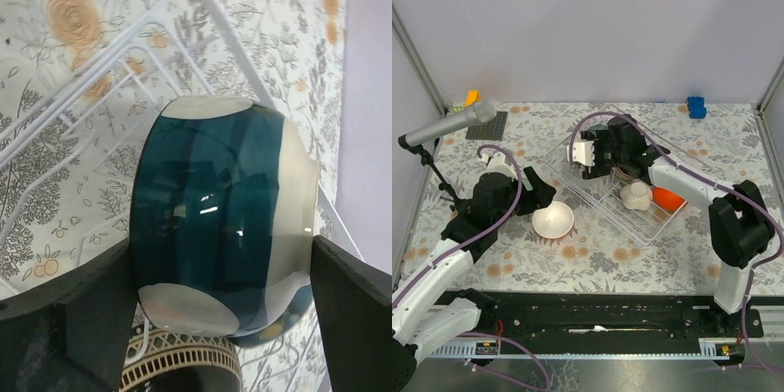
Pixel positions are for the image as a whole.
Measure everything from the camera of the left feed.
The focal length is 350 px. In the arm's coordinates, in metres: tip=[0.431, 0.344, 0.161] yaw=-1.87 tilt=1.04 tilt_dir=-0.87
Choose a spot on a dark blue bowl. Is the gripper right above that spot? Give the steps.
Dark blue bowl: pixel (216, 216)
Where the gripper would land: (225, 243)
Error right in the image ≈ -0.022 m
Error up in the image ≈ 0.014 m
Image right, in the arm's axes = (cos(yaw), sin(yaw)) = (cos(-1.87), sin(-1.87)) = (-0.295, -0.956)
Image up, in the arm's axes = (-sin(yaw), cos(yaw)) = (0.956, -0.295)
Move = error right * image right + error up * image up = -0.022 * (-0.295, -0.956) + 0.014 * (0.956, -0.295) = (0.020, 0.017) m
New position = tip + move = (0.431, 0.344) + (0.020, 0.017) = (0.451, 0.361) m
Length of the move = sqrt(0.020^2 + 0.017^2) = 0.026 m
Lined up (within 0.02 m)? 0.026 >= 0.02, so no
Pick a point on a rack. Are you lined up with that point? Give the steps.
Rack: pixel (25, 155)
Where the gripper would land: (225, 243)
Error right in the image ≈ -0.040 m
Error up in the image ≈ 0.043 m
Image right, in the arm's axes = (cos(yaw), sin(yaw)) = (cos(-1.87), sin(-1.87)) = (-0.295, -0.956)
Image up, in the arm's axes = (-sin(yaw), cos(yaw)) = (0.956, -0.295)
Move = error right * image right + error up * image up = -0.040 * (-0.295, -0.956) + 0.043 * (0.956, -0.295) = (0.053, 0.026) m
New position = tip + move = (0.431, 0.344) + (0.053, 0.026) = (0.484, 0.370) m
Length of the move = sqrt(0.053^2 + 0.026^2) = 0.059 m
Lined up (within 0.02 m)? 0.059 >= 0.02, so no
